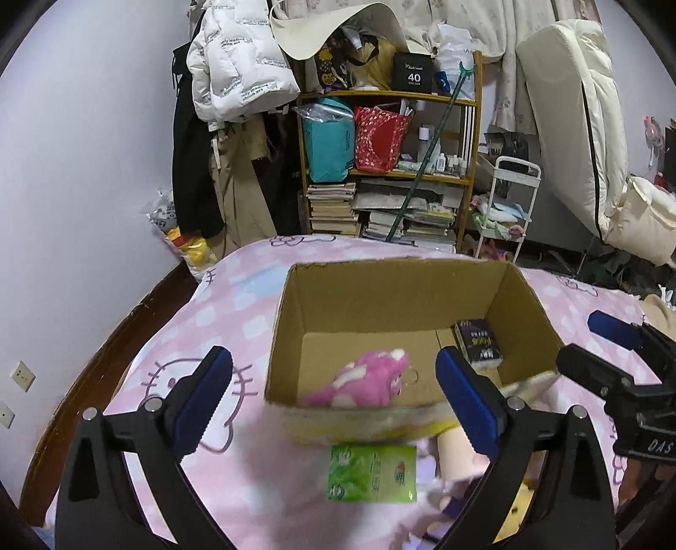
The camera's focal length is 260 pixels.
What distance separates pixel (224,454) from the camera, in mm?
Roughly 199 mm

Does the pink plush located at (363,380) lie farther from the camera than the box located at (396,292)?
No

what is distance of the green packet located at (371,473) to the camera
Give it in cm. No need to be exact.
Roughly 17 cm

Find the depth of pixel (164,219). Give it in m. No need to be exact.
Roughly 0.85 m

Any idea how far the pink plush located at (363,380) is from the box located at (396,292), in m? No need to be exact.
Roughly 0.11 m

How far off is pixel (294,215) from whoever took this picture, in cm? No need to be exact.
Roughly 115 cm

